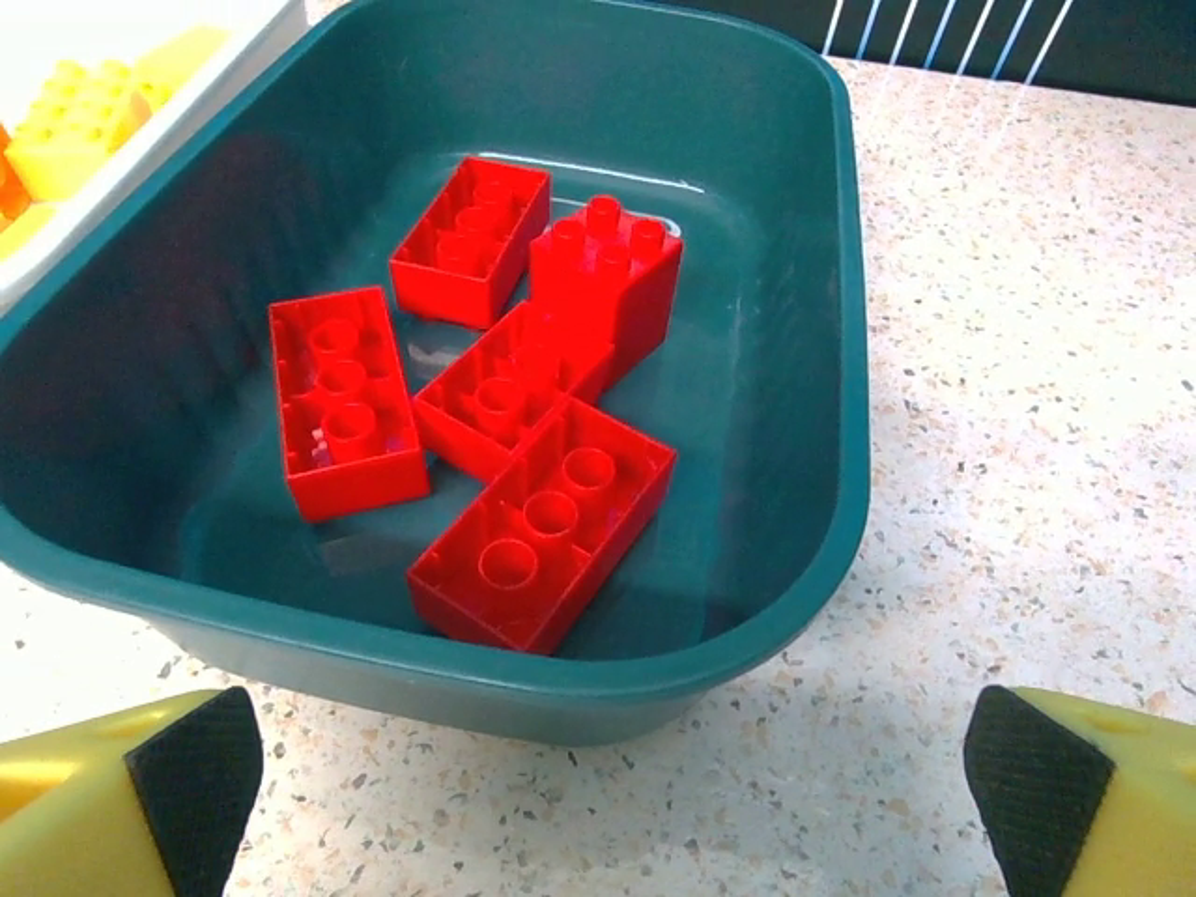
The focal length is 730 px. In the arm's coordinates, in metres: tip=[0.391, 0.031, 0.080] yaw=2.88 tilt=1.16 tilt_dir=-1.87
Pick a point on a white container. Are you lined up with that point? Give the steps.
White container: at (47, 32)
Where the gripper would land if it went straight down: (580, 851)
Error right in the picture ~ -0.218 m
Error up in the picture ~ 0.282 m
Picture right, in the arm's axes = (cos(yaw), sin(yaw)) = (cos(2.88), sin(2.88)) = (-0.966, 0.259)
Picture up, in the arm's axes = (-sin(yaw), cos(yaw)) = (-0.259, -0.966)
Move = error right * picture right + error up * picture up = -0.218 * (-0.966, 0.259) + 0.282 * (-0.259, -0.966) = (0.138, -0.329) m
Target = tip + move = (0.391, 0.031) + (0.138, -0.329) = (0.529, -0.298) m
Length of the move = sqrt(0.138**2 + (-0.329)**2) = 0.357 m
Lined up (within 0.02 m)? 0.357 >= 0.02, so no
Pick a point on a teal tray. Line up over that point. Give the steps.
Teal tray: at (146, 509)
Where the gripper would land if it went straight down: (580, 851)
Error right in the picture ~ -0.107 m
Error up in the picture ~ 0.070 m
Picture right, in the arm's axes = (cos(yaw), sin(yaw)) = (cos(2.88), sin(2.88)) = (-0.966, 0.259)
Picture up, in the arm's axes = (-sin(yaw), cos(yaw)) = (-0.259, -0.966)
Move = error right * picture right + error up * picture up = -0.107 * (-0.966, 0.259) + 0.070 * (-0.259, -0.966) = (0.085, -0.095) m
Target = tip + move = (0.391, 0.031) + (0.085, -0.095) = (0.476, -0.064) m
Length of the move = sqrt(0.085**2 + (-0.095)**2) = 0.127 m
Lined up to begin with (within 0.02 m)? 0.127 >= 0.02, so no
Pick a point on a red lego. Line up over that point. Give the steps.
Red lego: at (458, 266)
Where the gripper would land if it went straight down: (580, 851)
Error right in the picture ~ -0.041 m
Error up in the picture ~ 0.154 m
Picture right, in the arm's axes = (cos(yaw), sin(yaw)) = (cos(2.88), sin(2.88)) = (-0.966, 0.259)
Picture up, in the arm's axes = (-sin(yaw), cos(yaw)) = (-0.259, -0.966)
Move = error right * picture right + error up * picture up = -0.041 * (-0.966, 0.259) + 0.154 * (-0.259, -0.966) = (0.000, -0.159) m
Target = tip + move = (0.391, 0.031) + (0.000, -0.159) = (0.391, -0.128) m
Length of the move = sqrt(0.000**2 + (-0.159)**2) = 0.159 m
Lined up to begin with (within 0.02 m)? 0.159 >= 0.02, so no
